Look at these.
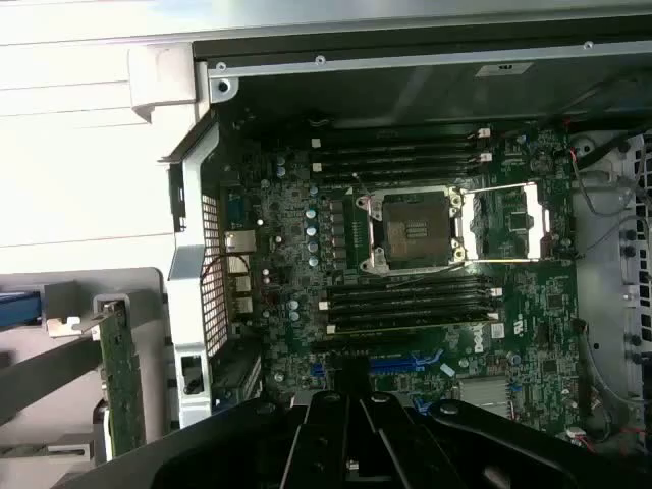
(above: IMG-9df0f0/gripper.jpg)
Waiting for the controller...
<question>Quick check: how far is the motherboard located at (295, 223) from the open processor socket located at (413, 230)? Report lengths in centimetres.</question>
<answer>The real-world distance between the motherboard located at (295, 223) and the open processor socket located at (413, 230) is approximately 10.3 cm.</answer>
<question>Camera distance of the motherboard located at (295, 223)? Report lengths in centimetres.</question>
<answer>From the lens, the motherboard located at (295, 223) is about 35.2 cm away.</answer>
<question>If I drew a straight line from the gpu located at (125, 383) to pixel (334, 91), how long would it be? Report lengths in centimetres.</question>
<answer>distance from the gpu located at (125, 383) to pixel (334, 91) is roughly 27.0 cm</answer>
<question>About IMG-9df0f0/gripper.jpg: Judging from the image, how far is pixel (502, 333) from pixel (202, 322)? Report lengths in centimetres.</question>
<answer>The distance of pixel (502, 333) from pixel (202, 322) is about 27.3 cm.</answer>
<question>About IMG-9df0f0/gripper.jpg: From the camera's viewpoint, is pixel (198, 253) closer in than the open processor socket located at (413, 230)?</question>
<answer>Yes.</answer>
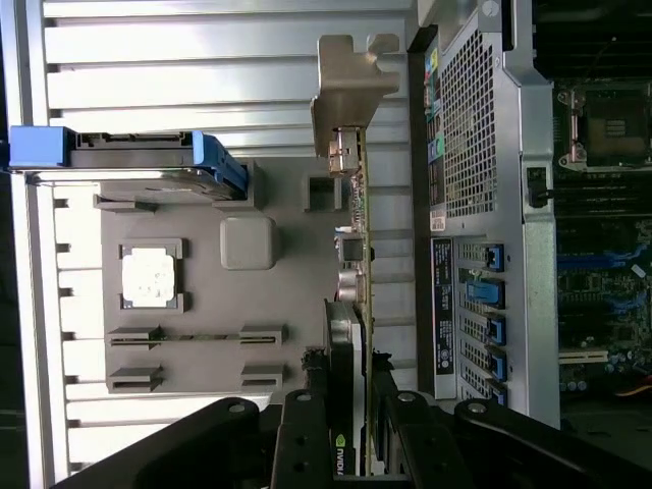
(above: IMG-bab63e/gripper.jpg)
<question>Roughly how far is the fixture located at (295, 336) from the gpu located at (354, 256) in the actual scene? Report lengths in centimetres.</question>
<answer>In the real scene, the fixture located at (295, 336) and the gpu located at (354, 256) are separated by 22.1 cm, point to point.</answer>
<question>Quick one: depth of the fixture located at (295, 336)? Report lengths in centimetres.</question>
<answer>The scene depth at the fixture located at (295, 336) is 35.8 cm.</answer>
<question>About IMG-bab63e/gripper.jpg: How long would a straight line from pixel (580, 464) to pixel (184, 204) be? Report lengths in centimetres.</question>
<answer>Measured point to point, pixel (580, 464) and pixel (184, 204) are 33.5 cm apart.</answer>
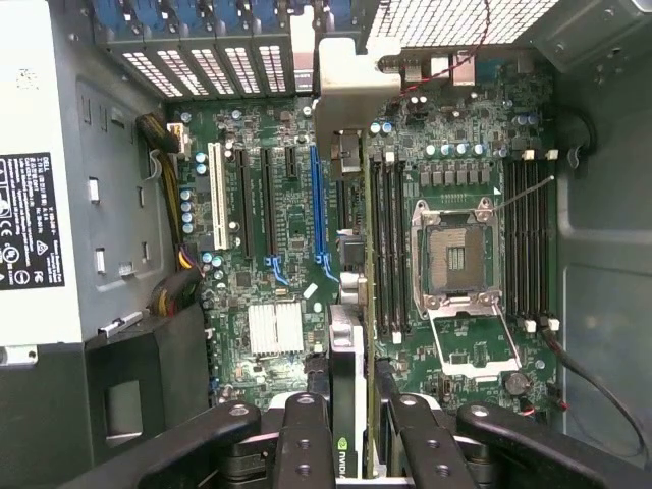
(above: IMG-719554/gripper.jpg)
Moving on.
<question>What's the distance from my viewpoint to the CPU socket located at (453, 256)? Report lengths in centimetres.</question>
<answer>The camera is separated from the CPU socket located at (453, 256) by 34.6 cm.</answer>
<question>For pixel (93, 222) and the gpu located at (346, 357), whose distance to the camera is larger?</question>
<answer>Of the two, pixel (93, 222) and the gpu located at (346, 357), the farther is pixel (93, 222).</answer>
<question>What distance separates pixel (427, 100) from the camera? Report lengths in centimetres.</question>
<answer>Looking through the camera, pixel (427, 100) is about 33.6 cm away.</answer>
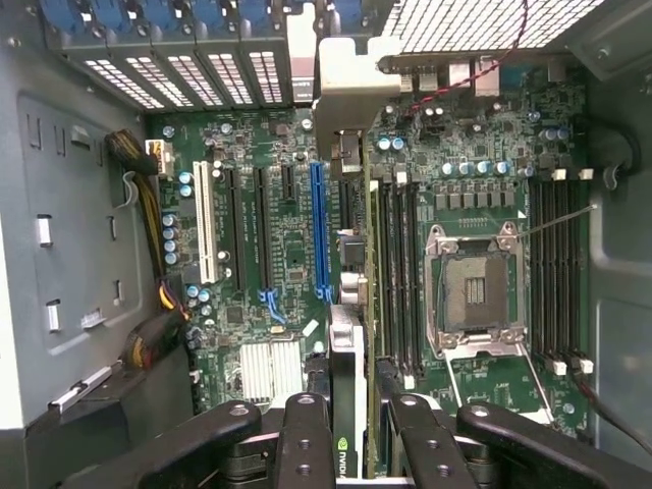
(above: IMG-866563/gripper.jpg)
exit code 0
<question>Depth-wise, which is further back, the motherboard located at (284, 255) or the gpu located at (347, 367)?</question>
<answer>Out of the motherboard located at (284, 255) and the gpu located at (347, 367), the one further from the camera is the motherboard.</answer>
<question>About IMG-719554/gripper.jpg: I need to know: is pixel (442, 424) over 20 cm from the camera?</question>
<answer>No.</answer>
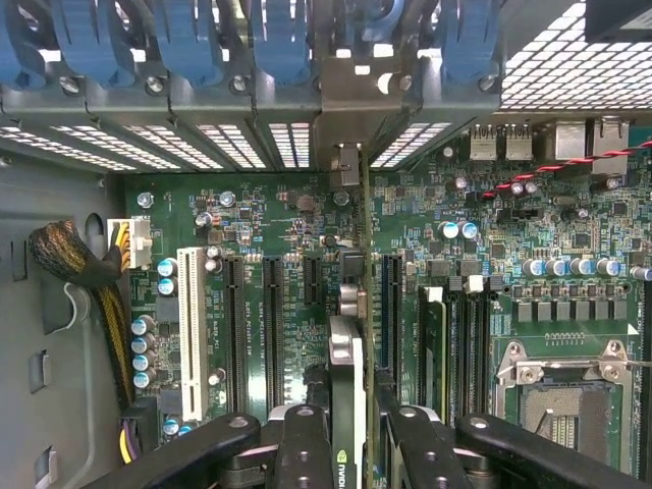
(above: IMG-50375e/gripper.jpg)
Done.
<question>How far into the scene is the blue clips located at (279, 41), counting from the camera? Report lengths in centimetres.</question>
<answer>In camera coordinates, the blue clips located at (279, 41) have a depth of 8.5 cm.</answer>
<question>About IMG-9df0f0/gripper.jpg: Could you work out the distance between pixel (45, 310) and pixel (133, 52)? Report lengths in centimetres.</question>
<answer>The Euclidean distance from pixel (45, 310) to pixel (133, 52) measures 23.4 cm.</answer>
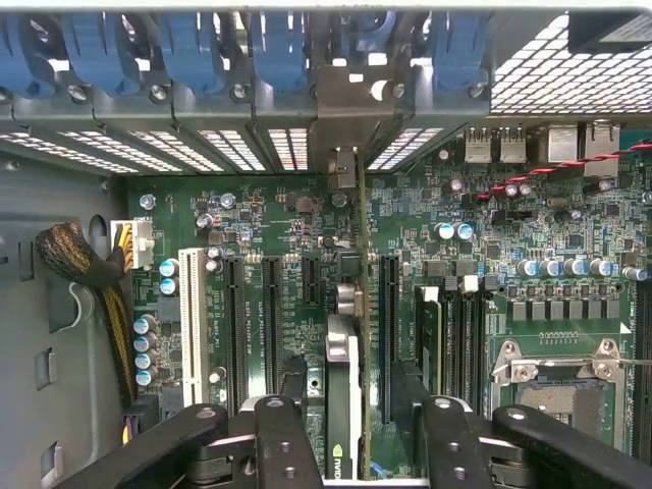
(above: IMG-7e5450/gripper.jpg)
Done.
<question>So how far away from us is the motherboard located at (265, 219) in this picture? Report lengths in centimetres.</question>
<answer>The distance from the camera to the motherboard located at (265, 219) is 21.2 cm.</answer>
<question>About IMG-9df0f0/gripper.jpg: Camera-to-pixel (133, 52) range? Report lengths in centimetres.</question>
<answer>From where the picture was taken, pixel (133, 52) is about 20.0 cm away.</answer>
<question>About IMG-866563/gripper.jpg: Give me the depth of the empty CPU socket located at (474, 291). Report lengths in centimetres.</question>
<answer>The range from the camera to the empty CPU socket located at (474, 291) is 30.6 cm.</answer>
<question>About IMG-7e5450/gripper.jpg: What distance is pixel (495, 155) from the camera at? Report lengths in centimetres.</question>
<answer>Along the camera's viewing axis, pixel (495, 155) is 20.1 cm out.</answer>
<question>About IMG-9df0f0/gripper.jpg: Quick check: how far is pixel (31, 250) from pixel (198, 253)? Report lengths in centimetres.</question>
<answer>Between pixel (31, 250) and pixel (198, 253), the distance is 25.9 cm.</answer>
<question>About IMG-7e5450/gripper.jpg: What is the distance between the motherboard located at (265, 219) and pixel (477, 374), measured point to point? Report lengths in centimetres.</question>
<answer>The Euclidean distance from the motherboard located at (265, 219) to pixel (477, 374) measures 14.2 cm.</answer>
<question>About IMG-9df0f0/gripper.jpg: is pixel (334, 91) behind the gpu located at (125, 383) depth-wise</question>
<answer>No.</answer>
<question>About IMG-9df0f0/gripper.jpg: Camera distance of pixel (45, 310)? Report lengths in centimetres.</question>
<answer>Looking through the camera, pixel (45, 310) is about 32.4 cm away.</answer>
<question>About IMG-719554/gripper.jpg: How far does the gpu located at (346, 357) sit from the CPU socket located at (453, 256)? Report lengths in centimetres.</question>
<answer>The direct distance between the CPU socket located at (453, 256) and the gpu located at (346, 357) works out to 23.9 cm.</answer>
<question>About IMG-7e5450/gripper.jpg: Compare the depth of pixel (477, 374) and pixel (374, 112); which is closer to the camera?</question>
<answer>Of pixel (477, 374) and pixel (374, 112), the shallower in depth is pixel (374, 112).</answer>
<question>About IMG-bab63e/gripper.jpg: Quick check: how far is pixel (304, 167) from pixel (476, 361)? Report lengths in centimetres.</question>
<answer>The 3D distance between pixel (304, 167) and pixel (476, 361) comes to 21.5 cm.</answer>
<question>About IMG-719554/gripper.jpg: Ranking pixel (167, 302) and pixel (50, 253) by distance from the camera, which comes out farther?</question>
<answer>Given pixel (167, 302) and pixel (50, 253), the farther one from the lens is pixel (167, 302).</answer>
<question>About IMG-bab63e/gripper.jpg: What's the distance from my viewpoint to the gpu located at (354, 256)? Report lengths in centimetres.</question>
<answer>The distance between the lens and the gpu located at (354, 256) is 15.4 cm.</answer>
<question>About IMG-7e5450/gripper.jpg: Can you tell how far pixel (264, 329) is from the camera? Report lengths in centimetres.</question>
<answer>The depth of pixel (264, 329) is 21.5 cm.</answer>
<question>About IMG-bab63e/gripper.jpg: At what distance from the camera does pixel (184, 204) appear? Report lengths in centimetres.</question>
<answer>The distance from the camera to pixel (184, 204) is 35.3 cm.</answer>
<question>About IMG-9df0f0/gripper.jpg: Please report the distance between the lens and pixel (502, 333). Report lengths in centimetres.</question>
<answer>The depth of pixel (502, 333) is 35.8 cm.</answer>
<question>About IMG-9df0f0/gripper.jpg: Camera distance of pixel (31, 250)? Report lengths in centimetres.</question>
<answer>By my estimate, pixel (31, 250) is 37.0 cm from the camera.</answer>
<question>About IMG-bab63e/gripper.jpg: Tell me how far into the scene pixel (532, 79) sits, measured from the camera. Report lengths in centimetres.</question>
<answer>The depth of pixel (532, 79) is 19.8 cm.</answer>
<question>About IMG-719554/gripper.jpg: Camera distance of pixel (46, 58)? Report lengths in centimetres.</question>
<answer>Seen from the camera, pixel (46, 58) lies at a depth of 18.7 cm.</answer>
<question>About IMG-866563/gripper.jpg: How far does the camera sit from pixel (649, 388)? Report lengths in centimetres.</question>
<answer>Pixel (649, 388) appears at a camera distance of 26.1 cm.</answer>
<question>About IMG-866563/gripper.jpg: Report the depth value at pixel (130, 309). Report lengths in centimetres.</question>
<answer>Pixel (130, 309) lies at roughly 25.4 cm from the camera.</answer>
